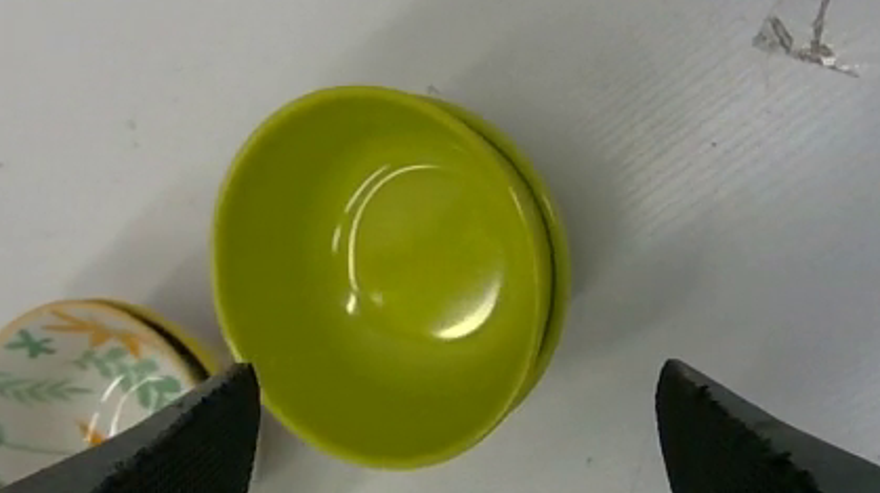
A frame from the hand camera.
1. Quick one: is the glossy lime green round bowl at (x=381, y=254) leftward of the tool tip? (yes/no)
Yes
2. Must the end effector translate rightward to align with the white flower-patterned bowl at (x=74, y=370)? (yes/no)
No
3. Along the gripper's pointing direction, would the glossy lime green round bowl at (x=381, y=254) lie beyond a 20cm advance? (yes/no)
No
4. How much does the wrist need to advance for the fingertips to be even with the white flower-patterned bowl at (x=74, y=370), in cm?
Approx. 10.0cm
